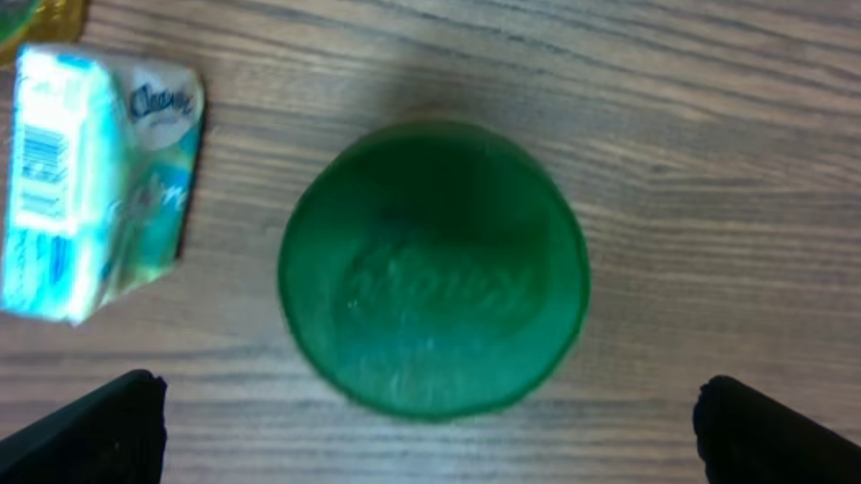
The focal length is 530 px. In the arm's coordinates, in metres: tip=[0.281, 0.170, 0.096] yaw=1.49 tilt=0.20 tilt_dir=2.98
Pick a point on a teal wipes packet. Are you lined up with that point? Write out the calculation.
Teal wipes packet: pixel (108, 108)
Going straight down, the gripper lands at: (441, 346)
Gap right in the image ≈ -0.087 m
Gap up in the image ≈ 0.048 m
Image right, in the arm's axes = (cos(yaw), sin(yaw)) = (cos(1.49), sin(1.49)) = (0.081, 0.997)
Image up, in the arm's axes = (-sin(yaw), cos(yaw)) = (-0.997, 0.081)
Move = gap right · image right + gap up · image up = -0.087 · (0.081, 0.997) + 0.048 · (-0.997, 0.081) = (-0.055, -0.083) m
New position = tip + move = (0.281, 0.170) + (-0.055, -0.083) = (0.226, 0.087) m
Length of the move = √((-0.055)² + (-0.083)²) = 0.100 m
Lined up (within 0.02 m)? 0.100 ≥ 0.02, so no
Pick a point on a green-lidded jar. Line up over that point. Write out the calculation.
Green-lidded jar: pixel (436, 272)
Going straight down, the gripper lands at: (441, 346)
Gap right in the image ≈ -0.001 m
Gap up in the image ≈ 0.017 m
Image right, in the arm's axes = (cos(yaw), sin(yaw)) = (cos(1.49), sin(1.49)) = (0.081, 0.997)
Image up, in the arm's axes = (-sin(yaw), cos(yaw)) = (-0.997, 0.081)
Move = gap right · image right + gap up · image up = -0.001 · (0.081, 0.997) + 0.017 · (-0.997, 0.081) = (-0.017, 0.000) m
New position = tip + move = (0.281, 0.170) + (-0.017, 0.000) = (0.264, 0.170) m
Length of the move = √((-0.017)² + 0.000²) = 0.017 m
Lined up already (within 0.02 m)? 0.017 < 0.02, so yes
